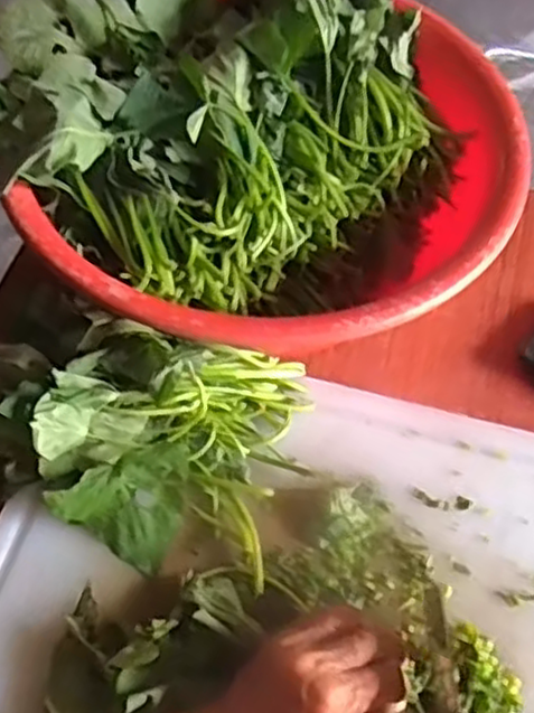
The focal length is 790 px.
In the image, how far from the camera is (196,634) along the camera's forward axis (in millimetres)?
428

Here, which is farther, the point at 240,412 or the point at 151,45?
the point at 151,45

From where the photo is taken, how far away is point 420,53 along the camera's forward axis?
62.1 cm

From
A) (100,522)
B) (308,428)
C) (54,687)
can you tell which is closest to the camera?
(54,687)

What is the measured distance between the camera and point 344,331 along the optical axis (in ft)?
1.508

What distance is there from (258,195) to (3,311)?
213 mm

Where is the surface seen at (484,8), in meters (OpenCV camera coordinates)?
(0.456, -0.732, 1.736)

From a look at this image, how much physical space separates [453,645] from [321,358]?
22.0 centimetres

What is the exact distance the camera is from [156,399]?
0.485 metres

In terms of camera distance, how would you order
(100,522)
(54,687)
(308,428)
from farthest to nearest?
(308,428), (100,522), (54,687)

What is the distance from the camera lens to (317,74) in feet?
1.953

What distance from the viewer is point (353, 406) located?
1.800 feet

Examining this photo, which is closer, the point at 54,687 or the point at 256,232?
the point at 54,687

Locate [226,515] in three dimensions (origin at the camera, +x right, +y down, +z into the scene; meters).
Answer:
(-0.025, 0.100, 0.492)

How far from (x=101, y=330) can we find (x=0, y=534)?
14.1 cm

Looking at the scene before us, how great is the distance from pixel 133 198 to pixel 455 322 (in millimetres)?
256

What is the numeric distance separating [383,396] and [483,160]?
0.182 meters

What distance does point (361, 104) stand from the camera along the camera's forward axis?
569mm

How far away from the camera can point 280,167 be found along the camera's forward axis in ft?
1.769

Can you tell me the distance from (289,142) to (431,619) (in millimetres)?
325

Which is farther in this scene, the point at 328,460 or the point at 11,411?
the point at 328,460

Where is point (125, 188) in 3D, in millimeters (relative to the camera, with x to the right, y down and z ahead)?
(-91, -108, 514)

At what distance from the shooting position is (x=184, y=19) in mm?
637
